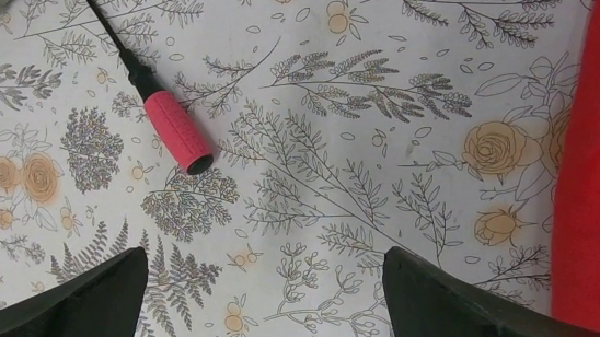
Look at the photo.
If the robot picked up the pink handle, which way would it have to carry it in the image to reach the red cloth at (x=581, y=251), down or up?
down
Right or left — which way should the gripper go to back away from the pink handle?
right
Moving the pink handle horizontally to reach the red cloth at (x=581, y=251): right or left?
right
